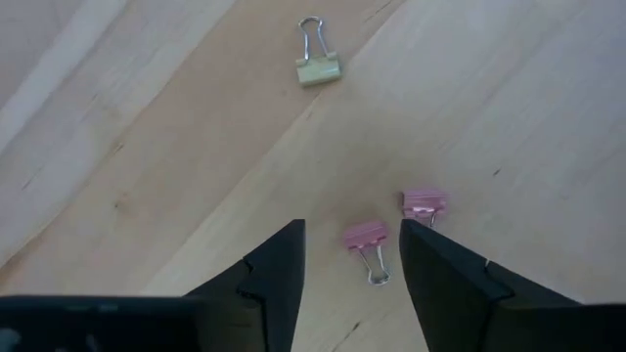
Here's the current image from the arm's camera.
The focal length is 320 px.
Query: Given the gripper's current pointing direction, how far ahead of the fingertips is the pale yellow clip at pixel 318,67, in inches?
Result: 1.1 inches.
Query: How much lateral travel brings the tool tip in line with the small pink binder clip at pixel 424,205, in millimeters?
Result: 31 millimeters right.
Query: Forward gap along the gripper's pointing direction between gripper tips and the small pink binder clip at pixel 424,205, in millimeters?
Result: 11 millimeters.
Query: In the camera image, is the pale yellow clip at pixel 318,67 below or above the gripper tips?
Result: Above.
